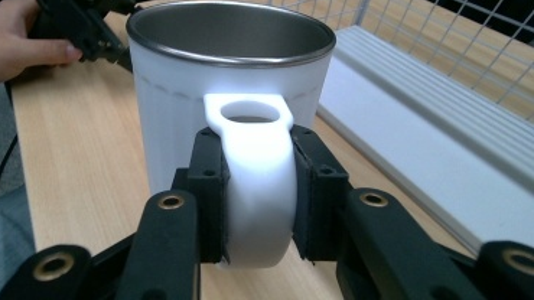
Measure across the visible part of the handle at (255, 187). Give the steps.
Actual span ~ 4.9 cm
Endpoints: (246, 94), (264, 266)
Span in the image = sqrt((264 - 246)**2 + (266 - 94)**2) = 173 px
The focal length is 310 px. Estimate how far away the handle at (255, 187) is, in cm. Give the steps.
Distance from the camera = focal length * actual span / span in the image = 310 * 4.9 / 173 = 8.8 cm
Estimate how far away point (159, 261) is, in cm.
5.1
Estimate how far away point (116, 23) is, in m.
0.420
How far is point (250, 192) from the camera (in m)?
0.077
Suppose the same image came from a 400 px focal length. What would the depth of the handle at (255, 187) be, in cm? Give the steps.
Distance from the camera = focal length * actual span / span in the image = 400 * 4.9 / 173 = 11.3 cm
